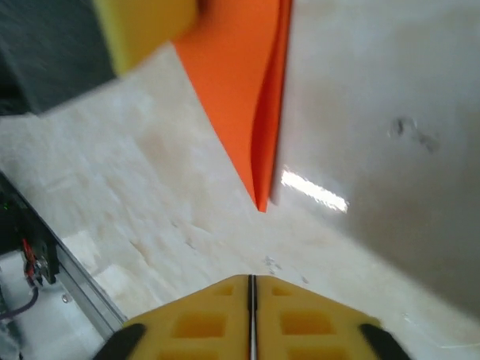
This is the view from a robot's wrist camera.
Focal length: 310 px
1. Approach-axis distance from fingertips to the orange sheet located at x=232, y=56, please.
5.7 centimeters
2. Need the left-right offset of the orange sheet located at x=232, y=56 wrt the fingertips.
left: 0.8 centimeters
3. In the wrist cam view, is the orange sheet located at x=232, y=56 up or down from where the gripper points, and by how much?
up: 6.1 centimeters
